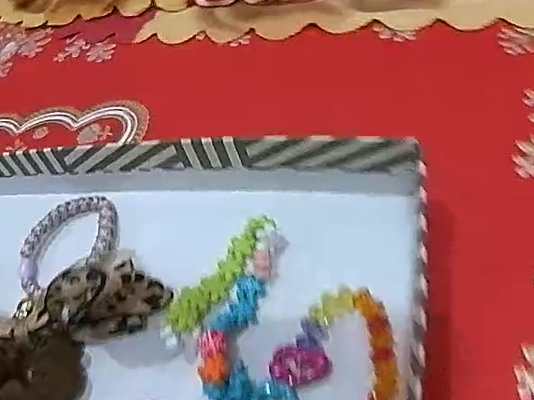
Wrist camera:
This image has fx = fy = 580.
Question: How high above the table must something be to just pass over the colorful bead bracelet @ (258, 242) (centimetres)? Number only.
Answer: 1.9

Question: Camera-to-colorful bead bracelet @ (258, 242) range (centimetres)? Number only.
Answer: 25.0

